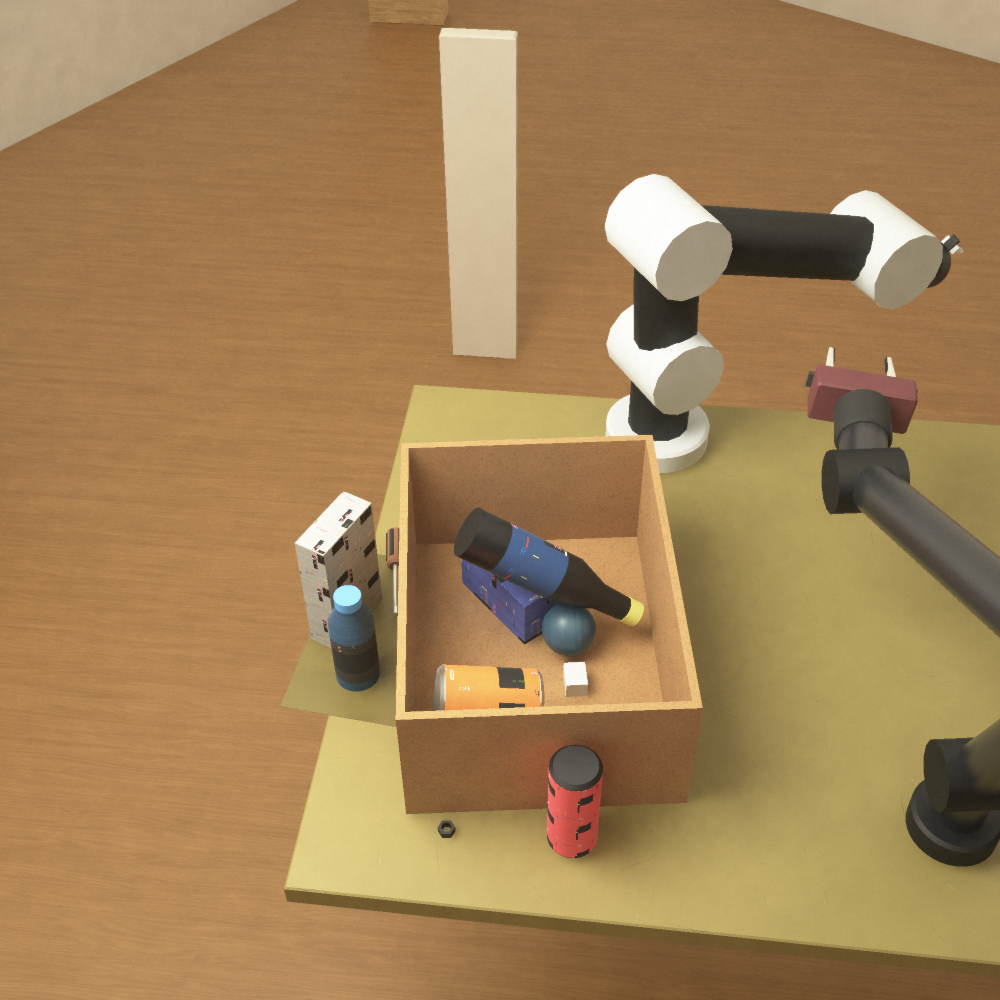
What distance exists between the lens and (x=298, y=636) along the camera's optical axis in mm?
2519

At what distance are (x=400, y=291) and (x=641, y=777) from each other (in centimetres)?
215.9

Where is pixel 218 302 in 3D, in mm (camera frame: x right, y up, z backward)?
(-710, 498, -3290)

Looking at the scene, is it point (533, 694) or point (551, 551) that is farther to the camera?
point (551, 551)

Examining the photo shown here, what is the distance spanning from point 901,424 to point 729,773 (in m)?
0.464

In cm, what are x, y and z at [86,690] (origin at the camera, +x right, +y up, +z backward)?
(-77.0, -35.5, -243.2)

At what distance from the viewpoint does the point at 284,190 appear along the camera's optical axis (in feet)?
12.014

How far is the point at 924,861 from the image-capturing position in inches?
52.93

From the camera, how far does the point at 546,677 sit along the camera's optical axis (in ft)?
4.965

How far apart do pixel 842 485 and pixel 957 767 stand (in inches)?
12.56

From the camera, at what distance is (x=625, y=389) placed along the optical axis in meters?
3.034

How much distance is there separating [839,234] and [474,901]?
35.58 inches

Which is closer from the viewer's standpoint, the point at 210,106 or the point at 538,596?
the point at 538,596

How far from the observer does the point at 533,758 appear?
1326 millimetres

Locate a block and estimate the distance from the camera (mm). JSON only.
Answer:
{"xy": [575, 679], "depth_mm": 1484}

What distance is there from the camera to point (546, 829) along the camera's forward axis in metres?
1.375

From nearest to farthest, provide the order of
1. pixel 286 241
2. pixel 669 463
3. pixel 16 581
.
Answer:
1. pixel 669 463
2. pixel 16 581
3. pixel 286 241

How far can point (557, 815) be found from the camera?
4.269 feet

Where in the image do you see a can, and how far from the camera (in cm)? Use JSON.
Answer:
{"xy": [574, 800], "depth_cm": 127.0}
